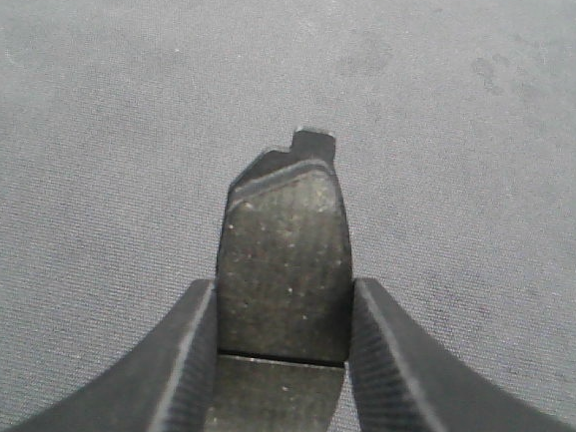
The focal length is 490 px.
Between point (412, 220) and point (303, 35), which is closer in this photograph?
point (412, 220)

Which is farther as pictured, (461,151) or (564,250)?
(461,151)

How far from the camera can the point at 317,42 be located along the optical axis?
17.84 inches

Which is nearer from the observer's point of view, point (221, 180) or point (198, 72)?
point (221, 180)

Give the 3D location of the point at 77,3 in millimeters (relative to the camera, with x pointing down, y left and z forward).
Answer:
(-201, 199, 460)

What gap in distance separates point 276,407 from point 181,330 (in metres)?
0.05

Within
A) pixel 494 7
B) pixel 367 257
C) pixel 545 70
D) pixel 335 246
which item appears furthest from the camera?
pixel 494 7

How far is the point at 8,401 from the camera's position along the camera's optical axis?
29.2cm

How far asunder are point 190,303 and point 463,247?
29.1cm

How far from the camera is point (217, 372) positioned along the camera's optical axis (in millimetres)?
124

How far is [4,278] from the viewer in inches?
12.80

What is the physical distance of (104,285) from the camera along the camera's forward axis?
327 mm

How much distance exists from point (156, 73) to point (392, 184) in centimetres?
22.2

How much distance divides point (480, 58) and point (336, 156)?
18.2 cm

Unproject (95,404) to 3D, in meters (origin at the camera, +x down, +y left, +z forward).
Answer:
(0.026, 0.027, 0.070)

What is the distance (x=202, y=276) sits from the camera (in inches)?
13.11

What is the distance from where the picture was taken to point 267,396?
12.6 centimetres

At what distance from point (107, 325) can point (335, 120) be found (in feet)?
0.76

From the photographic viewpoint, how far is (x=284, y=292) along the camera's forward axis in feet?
0.39

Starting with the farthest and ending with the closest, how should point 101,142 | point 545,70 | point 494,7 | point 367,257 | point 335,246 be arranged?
point 494,7
point 545,70
point 101,142
point 367,257
point 335,246

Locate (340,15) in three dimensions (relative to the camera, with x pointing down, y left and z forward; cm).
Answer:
(-19.6, -5.2, 47.5)

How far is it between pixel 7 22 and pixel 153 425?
1.604 ft

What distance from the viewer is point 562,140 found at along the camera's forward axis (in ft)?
1.34
